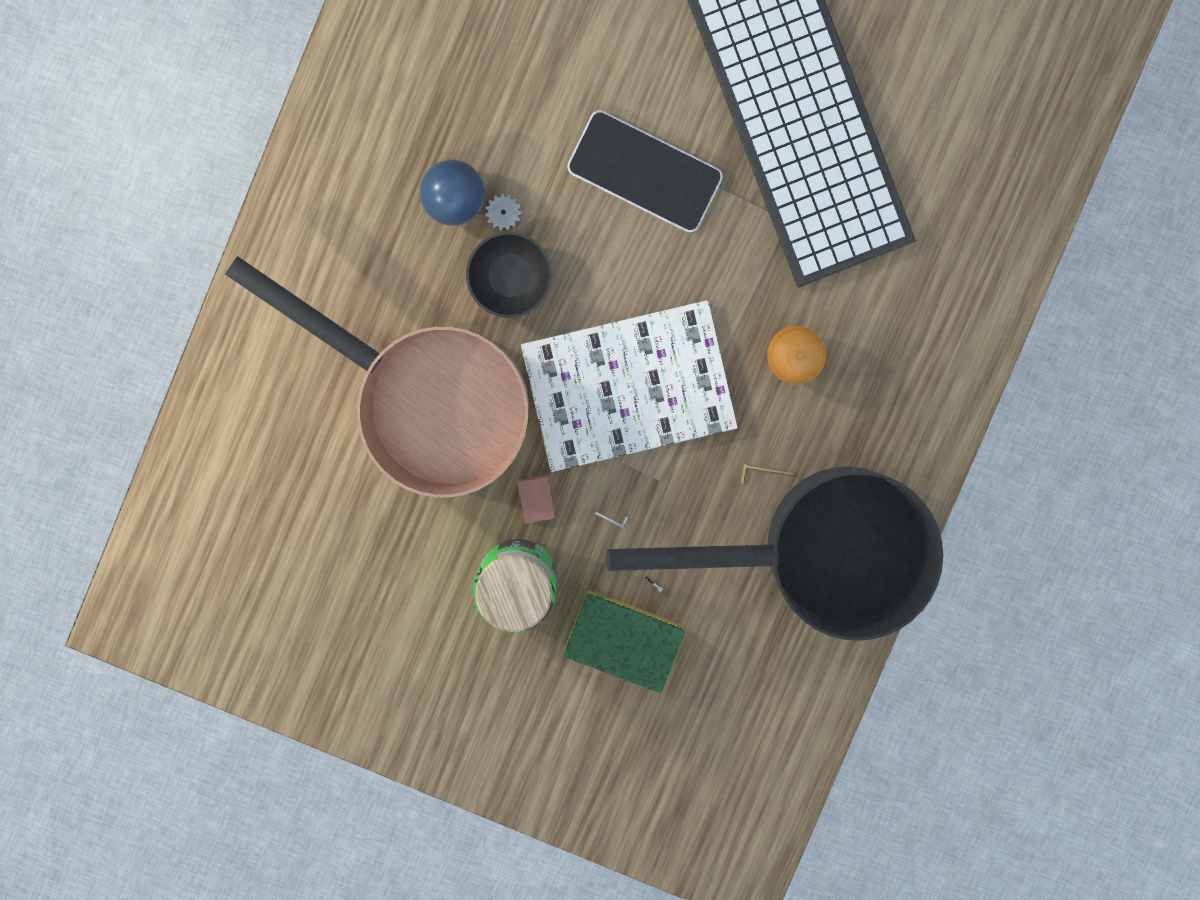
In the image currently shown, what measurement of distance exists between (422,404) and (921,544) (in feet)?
1.77

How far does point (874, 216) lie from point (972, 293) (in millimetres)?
132

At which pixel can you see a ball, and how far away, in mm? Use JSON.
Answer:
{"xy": [452, 192], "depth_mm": 1928}

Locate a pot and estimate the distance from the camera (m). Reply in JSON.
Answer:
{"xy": [422, 397], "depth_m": 2.003}

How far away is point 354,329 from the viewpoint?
200.4 cm

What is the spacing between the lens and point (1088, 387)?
2781 millimetres

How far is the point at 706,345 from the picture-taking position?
6.538 feet

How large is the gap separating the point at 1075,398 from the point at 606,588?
1040mm

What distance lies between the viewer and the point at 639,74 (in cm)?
198.6

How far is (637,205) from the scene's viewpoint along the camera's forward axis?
198.5 centimetres

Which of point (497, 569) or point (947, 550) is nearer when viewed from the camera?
point (497, 569)

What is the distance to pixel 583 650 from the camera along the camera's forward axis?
2.00m

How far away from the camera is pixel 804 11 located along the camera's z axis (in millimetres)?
1965

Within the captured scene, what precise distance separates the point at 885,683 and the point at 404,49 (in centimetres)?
127.7

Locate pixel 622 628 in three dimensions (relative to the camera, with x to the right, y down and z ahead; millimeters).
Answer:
(23, 185, 1995)

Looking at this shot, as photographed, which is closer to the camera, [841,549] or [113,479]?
[841,549]

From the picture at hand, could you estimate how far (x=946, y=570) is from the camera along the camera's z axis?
2.80 m

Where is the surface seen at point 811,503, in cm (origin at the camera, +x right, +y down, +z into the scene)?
(22.1, 5.6, 201.5)
